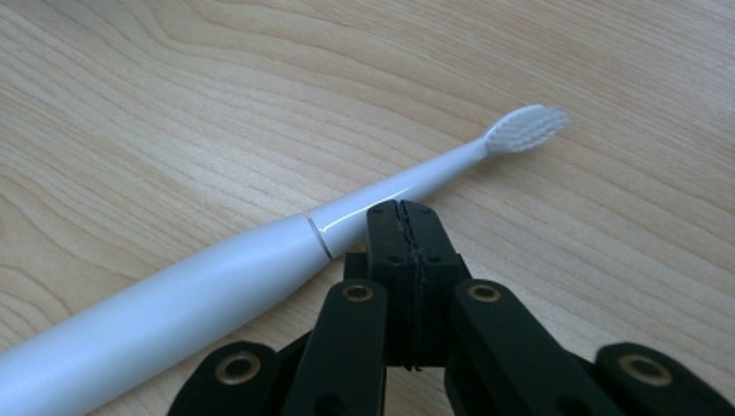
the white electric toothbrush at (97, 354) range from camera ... 9.8 centimetres.
